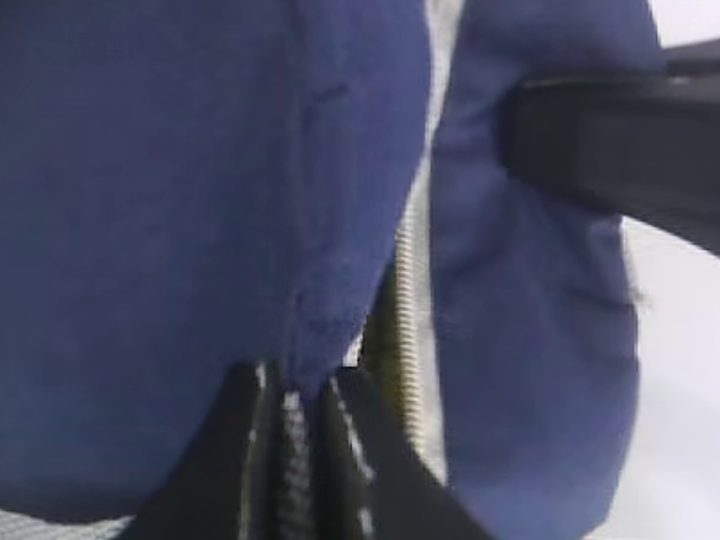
### farther from camera: the spot at <679, 285> or the spot at <329, 508>?
[A] the spot at <679, 285>
[B] the spot at <329, 508>
A

### What's the range from the camera to the spot at <381, 456>?
[A] 14.8 centimeters
[B] 5.9 centimeters
[C] 9.4 centimeters
[D] 3.7 centimeters
C

### distance the spot at <679, 285> and the spot at <365, 422>
[A] 53.7 centimeters
[B] 101.4 centimeters
[C] 28.4 centimeters
[D] 191.5 centimeters
A

